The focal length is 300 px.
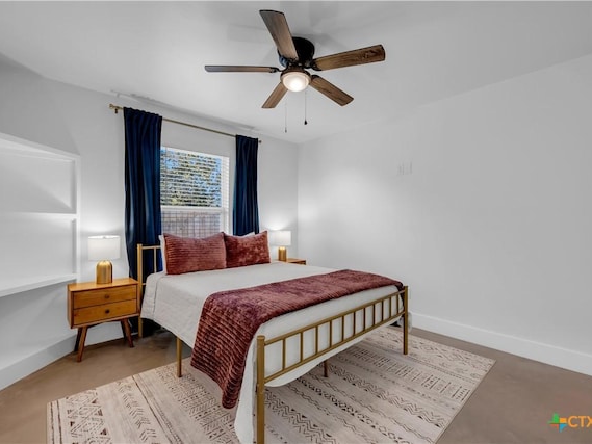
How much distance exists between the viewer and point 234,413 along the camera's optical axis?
1.99 meters

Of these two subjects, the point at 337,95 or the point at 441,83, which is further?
the point at 441,83

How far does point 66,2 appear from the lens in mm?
1890

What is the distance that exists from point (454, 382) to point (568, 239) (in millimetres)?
1592

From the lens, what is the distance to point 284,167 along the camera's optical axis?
4977 mm

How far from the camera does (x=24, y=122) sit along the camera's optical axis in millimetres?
2745

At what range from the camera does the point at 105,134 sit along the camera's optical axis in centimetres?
320

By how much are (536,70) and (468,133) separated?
2.40ft

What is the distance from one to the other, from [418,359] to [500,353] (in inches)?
33.6

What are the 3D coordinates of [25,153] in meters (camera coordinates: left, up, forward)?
(2.28, 0.58, 2.59)

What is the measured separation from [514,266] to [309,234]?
9.42 feet

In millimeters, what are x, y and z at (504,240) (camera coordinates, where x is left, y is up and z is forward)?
(-2056, -184, 2871)

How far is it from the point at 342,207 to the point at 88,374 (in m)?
3.43

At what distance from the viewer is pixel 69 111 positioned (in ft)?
9.79

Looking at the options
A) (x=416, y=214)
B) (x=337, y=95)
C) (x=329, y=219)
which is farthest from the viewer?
(x=329, y=219)

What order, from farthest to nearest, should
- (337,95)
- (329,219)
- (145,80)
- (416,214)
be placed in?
(329,219)
(416,214)
(145,80)
(337,95)

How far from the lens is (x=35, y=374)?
251cm

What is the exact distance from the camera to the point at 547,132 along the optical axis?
261 centimetres

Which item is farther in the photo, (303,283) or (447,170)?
(447,170)

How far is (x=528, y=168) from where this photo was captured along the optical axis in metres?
2.72

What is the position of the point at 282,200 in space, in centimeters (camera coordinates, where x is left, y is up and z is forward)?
(22, 36, 494)

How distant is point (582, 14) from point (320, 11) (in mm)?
1731

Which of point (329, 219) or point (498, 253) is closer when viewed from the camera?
point (498, 253)
